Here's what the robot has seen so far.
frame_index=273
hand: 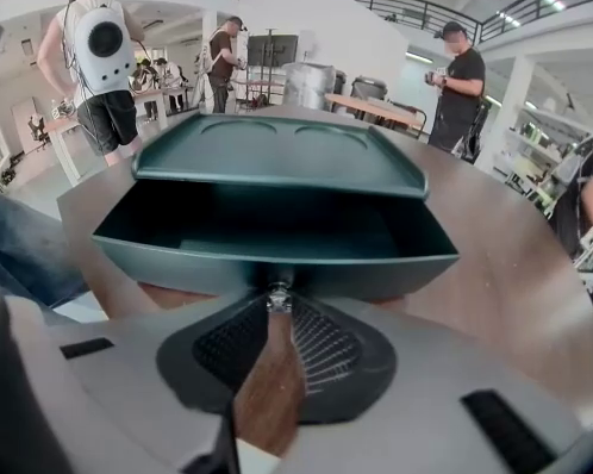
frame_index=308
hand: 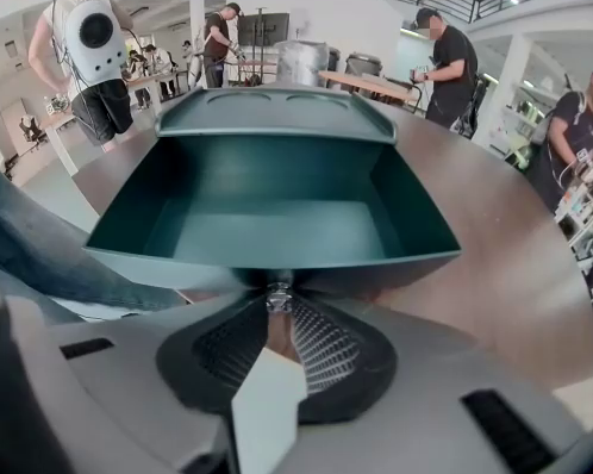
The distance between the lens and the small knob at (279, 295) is 110 mm.
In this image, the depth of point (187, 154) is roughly 155 mm.
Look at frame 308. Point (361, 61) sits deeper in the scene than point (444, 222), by 1717 mm.
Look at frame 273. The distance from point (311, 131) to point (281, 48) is 4331 mm.
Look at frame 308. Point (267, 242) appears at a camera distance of 158 mm.
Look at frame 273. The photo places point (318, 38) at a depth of 2237 mm.
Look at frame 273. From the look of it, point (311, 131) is 185 mm from the camera.
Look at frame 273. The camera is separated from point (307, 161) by 135 mm.
